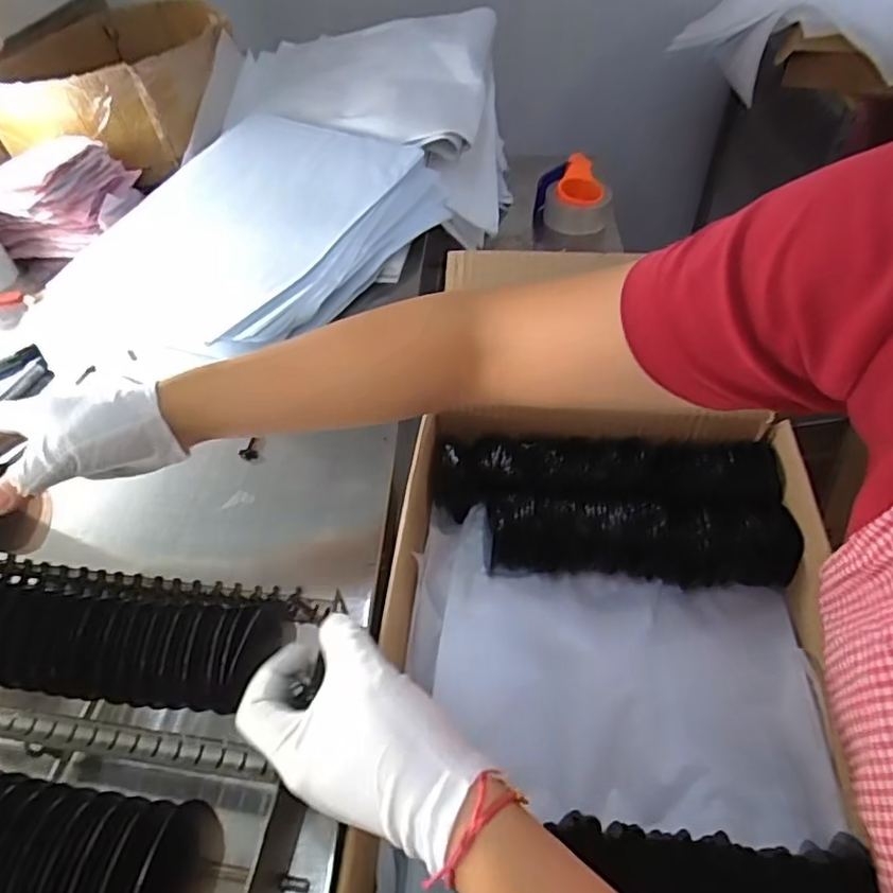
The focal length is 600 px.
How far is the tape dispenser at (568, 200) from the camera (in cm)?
107.3
